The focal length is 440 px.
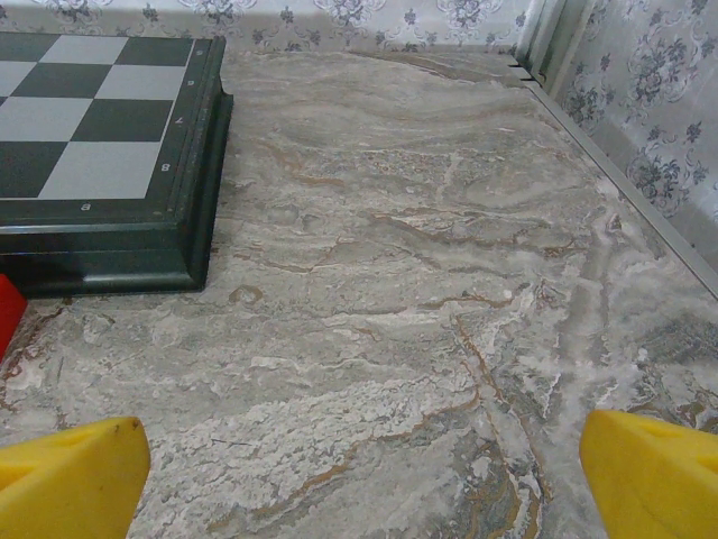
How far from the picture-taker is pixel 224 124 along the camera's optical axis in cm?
27.8

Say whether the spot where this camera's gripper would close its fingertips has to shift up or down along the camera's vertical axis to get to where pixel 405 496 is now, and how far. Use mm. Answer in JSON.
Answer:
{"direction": "down", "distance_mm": 42}

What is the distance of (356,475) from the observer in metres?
0.152

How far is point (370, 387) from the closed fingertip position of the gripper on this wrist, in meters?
0.082

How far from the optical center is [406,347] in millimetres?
188

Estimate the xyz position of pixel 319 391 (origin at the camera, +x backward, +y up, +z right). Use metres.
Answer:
(-0.171, -0.047, -0.016)

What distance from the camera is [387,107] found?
324 millimetres

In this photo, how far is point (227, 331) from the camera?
0.186 metres

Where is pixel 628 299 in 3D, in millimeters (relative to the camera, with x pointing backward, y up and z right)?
(-217, -15, 134)

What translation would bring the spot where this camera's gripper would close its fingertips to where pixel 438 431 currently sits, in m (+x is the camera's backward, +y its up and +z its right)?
(-0.071, -0.025, 0.028)

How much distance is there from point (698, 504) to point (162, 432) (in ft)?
0.503

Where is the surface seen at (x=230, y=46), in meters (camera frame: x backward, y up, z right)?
(-0.399, 0.205, -0.119)

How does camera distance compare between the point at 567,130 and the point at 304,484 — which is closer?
the point at 304,484

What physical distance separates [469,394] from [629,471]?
9.7cm

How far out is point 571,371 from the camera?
0.186 m

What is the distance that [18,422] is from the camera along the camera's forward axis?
154mm

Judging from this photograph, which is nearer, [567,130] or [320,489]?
[320,489]

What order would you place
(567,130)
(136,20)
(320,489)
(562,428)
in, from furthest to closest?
(136,20), (567,130), (562,428), (320,489)

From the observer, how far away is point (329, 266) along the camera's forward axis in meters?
0.215

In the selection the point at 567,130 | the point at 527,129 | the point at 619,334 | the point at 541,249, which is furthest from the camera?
the point at 567,130

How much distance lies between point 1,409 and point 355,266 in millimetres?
149

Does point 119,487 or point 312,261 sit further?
point 312,261

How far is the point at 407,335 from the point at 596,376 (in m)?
0.082

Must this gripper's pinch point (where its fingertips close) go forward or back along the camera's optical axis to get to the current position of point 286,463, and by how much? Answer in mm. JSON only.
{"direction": "forward", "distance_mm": 59}

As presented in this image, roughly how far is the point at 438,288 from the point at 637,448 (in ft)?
0.449

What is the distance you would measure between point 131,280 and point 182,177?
5.0 centimetres

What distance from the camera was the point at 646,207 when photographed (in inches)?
10.73
